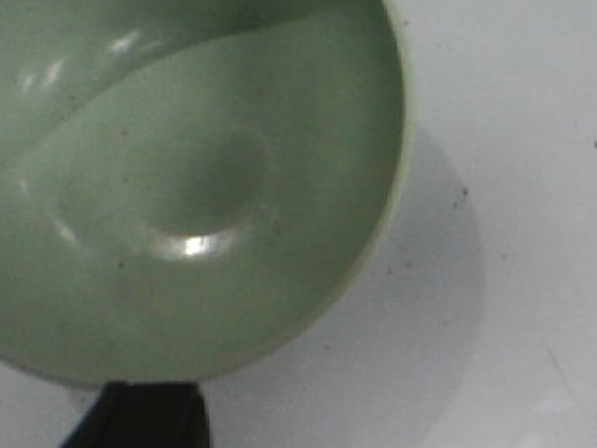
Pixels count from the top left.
Query: camera to the surface at 284,296 distance pls
Measure in millimetres.
Result: Somewhere near 252 mm.
Query: Looking at this photo, what's the depth of the surface at 186,284 in millimetres?
Result: 274 mm from the camera.
Query: How far is the surface at 519,369 from the surface at 284,296 in millimetres?
Result: ~77 mm
Query: Camera distance of the surface at 61,244 in millimetres?
Result: Somewhere near 277 mm.
